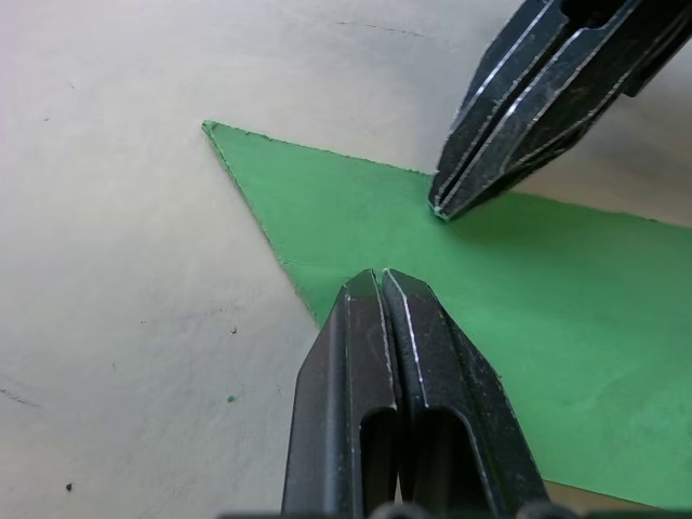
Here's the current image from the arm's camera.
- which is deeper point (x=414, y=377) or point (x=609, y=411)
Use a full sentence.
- Ranking point (x=414, y=377) and point (x=609, y=411) by depth, the farther comes out as point (x=609, y=411).
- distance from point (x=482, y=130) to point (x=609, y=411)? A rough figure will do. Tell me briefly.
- Point (x=482, y=130) and point (x=609, y=411) are 71 mm apart.
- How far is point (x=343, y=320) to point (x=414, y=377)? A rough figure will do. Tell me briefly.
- Point (x=343, y=320) and point (x=414, y=377) are 16 mm apart.
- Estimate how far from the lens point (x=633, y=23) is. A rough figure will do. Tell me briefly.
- From the lens, point (x=633, y=23) is about 88 mm away.
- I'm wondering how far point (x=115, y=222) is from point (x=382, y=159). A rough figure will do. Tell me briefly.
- Point (x=382, y=159) and point (x=115, y=222) sit about 73 mm from each other.
